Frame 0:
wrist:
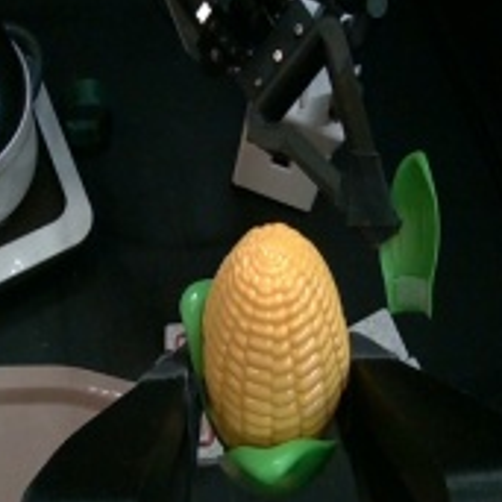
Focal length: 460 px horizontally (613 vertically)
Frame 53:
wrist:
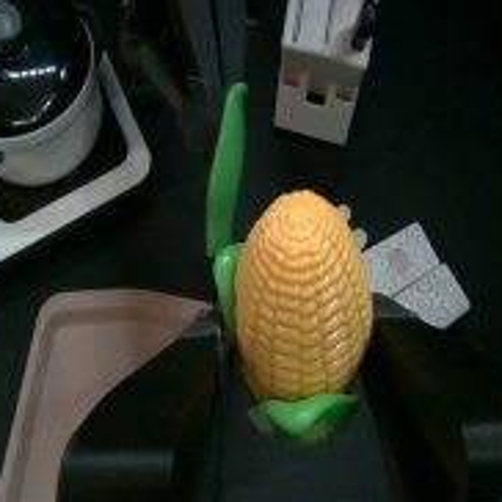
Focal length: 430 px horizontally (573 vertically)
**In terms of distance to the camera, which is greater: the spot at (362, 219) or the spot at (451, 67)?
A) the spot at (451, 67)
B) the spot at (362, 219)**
A) the spot at (451, 67)

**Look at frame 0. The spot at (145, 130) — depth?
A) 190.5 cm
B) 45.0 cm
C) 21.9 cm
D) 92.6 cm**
B) 45.0 cm

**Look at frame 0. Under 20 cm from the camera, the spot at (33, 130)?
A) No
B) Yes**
A) No

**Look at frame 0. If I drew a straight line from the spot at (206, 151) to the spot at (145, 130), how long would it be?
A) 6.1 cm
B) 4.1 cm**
A) 6.1 cm

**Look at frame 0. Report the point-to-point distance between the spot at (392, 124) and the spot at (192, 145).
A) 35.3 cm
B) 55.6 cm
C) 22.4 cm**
C) 22.4 cm

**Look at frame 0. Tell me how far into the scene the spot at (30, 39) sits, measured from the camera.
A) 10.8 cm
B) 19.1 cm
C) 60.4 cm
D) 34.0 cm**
D) 34.0 cm

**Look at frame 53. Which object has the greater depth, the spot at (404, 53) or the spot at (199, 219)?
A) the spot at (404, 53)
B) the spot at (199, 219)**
A) the spot at (404, 53)

